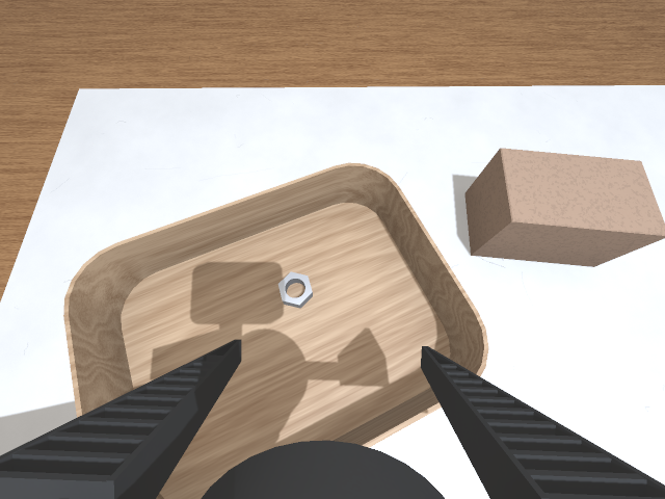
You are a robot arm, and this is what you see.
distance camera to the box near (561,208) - 23.2 centimetres
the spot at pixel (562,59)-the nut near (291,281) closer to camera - the nut near (291,281)
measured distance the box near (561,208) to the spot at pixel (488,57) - 170.3 centimetres
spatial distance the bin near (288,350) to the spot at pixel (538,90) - 42.3 centimetres
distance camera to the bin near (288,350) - 24.9 centimetres
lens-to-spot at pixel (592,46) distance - 159.1 centimetres
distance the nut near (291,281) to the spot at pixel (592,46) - 220.2 centimetres
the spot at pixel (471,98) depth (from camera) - 37.0 centimetres
